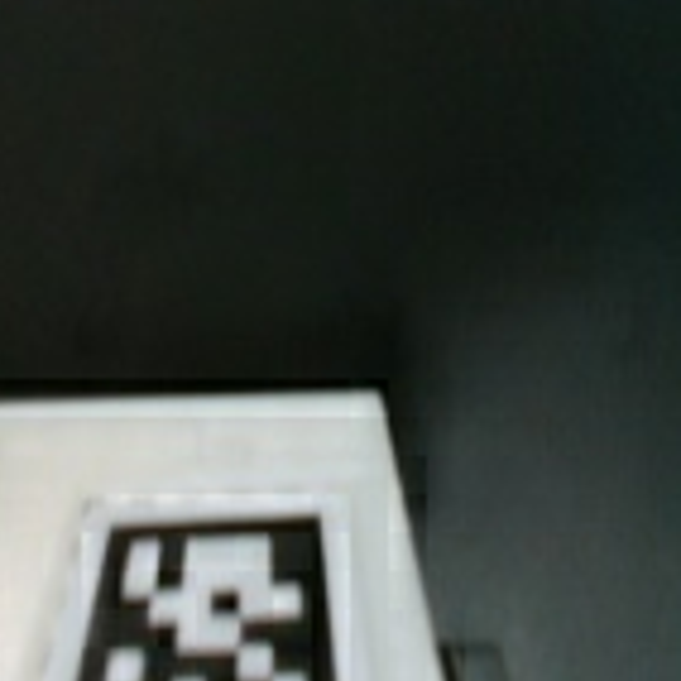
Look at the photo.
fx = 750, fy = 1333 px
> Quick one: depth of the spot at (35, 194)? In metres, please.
0.090 m, roughly.
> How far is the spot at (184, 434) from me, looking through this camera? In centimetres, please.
Roughly 9.0 cm from the viewpoint.
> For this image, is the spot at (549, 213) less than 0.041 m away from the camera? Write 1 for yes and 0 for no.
0
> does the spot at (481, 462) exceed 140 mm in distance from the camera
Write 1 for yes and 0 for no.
0
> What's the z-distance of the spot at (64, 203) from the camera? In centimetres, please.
9.1 cm.
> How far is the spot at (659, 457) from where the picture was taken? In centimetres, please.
Maybe 10.3 cm.
